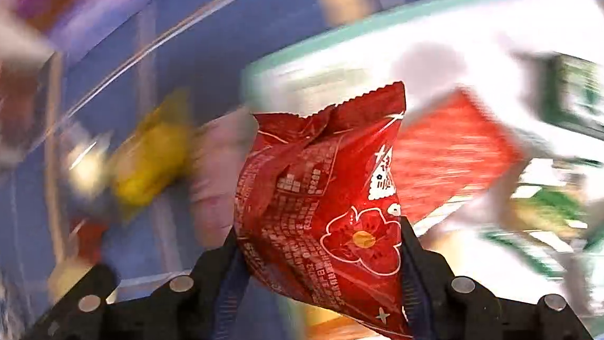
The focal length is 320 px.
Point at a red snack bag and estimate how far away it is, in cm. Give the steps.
Location: (317, 206)
Edges: (234, 221), (399, 215)
Apparent size = sqrt((399 - 234)**2 + (221 - 215)**2) = 165 px
Real size ~ 5.1 cm
Depth = focal length * real size / apparent size = 320 * 5.1 / 165 = 9.9 cm
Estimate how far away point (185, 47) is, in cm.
29.0
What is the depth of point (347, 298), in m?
0.087
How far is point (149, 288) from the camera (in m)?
0.254
